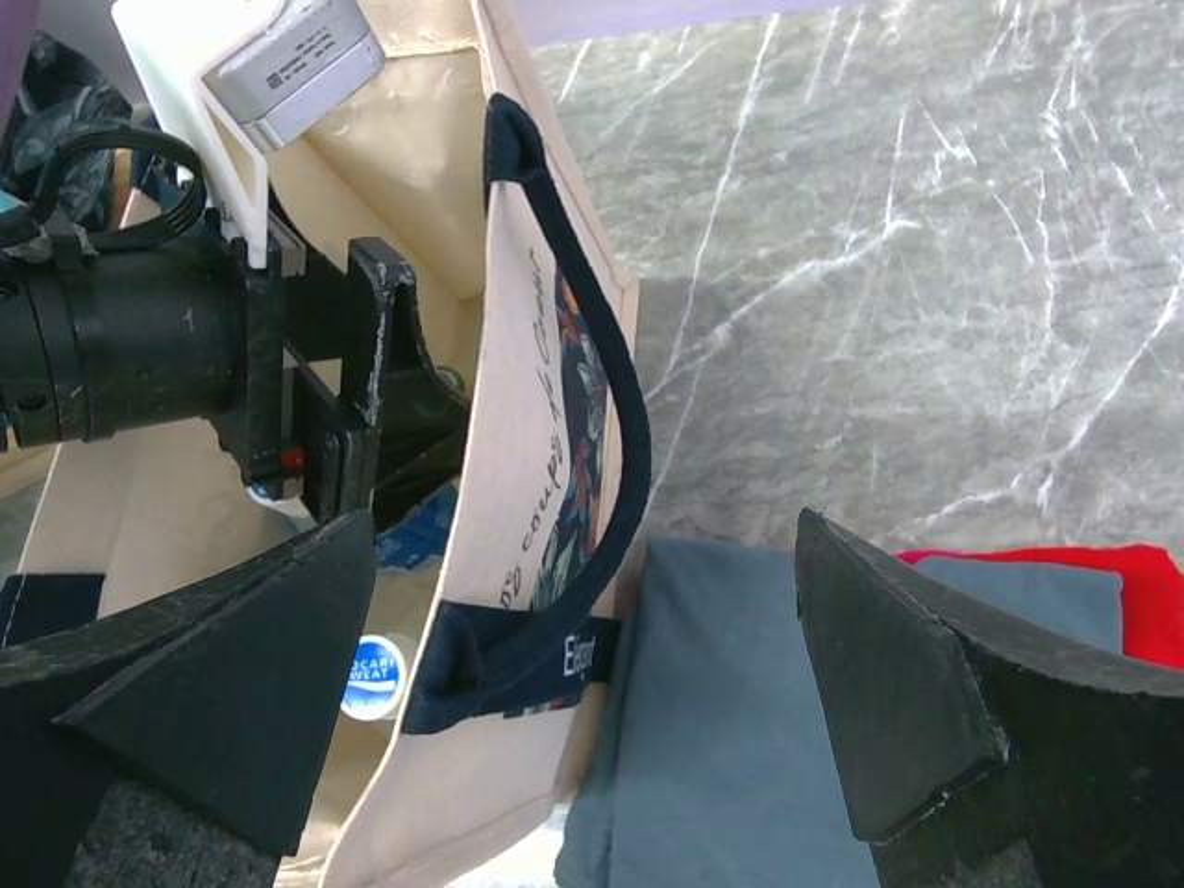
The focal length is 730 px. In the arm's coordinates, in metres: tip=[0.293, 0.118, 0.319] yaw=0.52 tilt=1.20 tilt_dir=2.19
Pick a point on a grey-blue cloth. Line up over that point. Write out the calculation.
Grey-blue cloth: pixel (709, 790)
Where the gripper would land: (715, 622)
Offset right in the image ~ -0.006 m
Offset up in the image ~ -0.082 m
Image right, in the arm's axes = (cos(yaw), sin(yaw)) = (cos(0.52), sin(0.52)) = (0.868, 0.497)
Image up, in the arm's axes = (-sin(yaw), cos(yaw)) = (-0.497, 0.868)
Move = offset right * image right + offset up * image up = -0.006 * (0.868, 0.497) + (-0.082) * (-0.497, 0.868) = (0.036, -0.074) m
Goal = tip + move = (0.293, 0.118) + (0.036, -0.074) = (0.329, 0.044) m
Length of the move = sqrt(0.036**2 + (-0.074)**2) = 0.082 m
Lined up to begin with (within 0.02 m)? 0.082 >= 0.02, so no
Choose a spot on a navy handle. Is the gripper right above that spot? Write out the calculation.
Navy handle: pixel (487, 655)
Where the gripper would land: (715, 622)
Offset right in the image ~ -0.053 m
Offset up in the image ~ -0.023 m
Image right, in the arm's axes = (cos(yaw), sin(yaw)) = (cos(0.52), sin(0.52)) = (0.868, 0.497)
Image up, in the arm's axes = (-sin(yaw), cos(yaw)) = (-0.497, 0.868)
Move = offset right * image right + offset up * image up = -0.053 * (0.868, 0.497) + (-0.023) * (-0.497, 0.868) = (-0.035, -0.046) m
Goal = tip + move = (0.293, 0.118) + (-0.035, -0.046) = (0.258, 0.072) m
Length of the move = sqrt((-0.035)**2 + (-0.046)**2) = 0.058 m
Lined up (within 0.02 m)? 0.058 >= 0.02, so no
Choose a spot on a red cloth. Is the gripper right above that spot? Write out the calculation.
Red cloth: pixel (1153, 581)
Where the gripper would land: (715, 622)
Offset right in the image ~ 0.213 m
Offset up in the image ~ 0.016 m
Image right, in the arm's axes = (cos(yaw), sin(yaw)) = (cos(0.52), sin(0.52)) = (0.868, 0.497)
Image up, in the arm's axes = (-sin(yaw), cos(yaw)) = (-0.497, 0.868)
Move = offset right * image right + offset up * image up = 0.213 * (0.868, 0.497) + 0.016 * (-0.497, 0.868) = (0.177, 0.120) m
Goal = tip + move = (0.293, 0.118) + (0.177, 0.120) = (0.470, 0.238) m
Length of the move = sqrt(0.177**2 + 0.120**2) = 0.214 m
Lined up (within 0.02 m)? 0.214 >= 0.02, so no
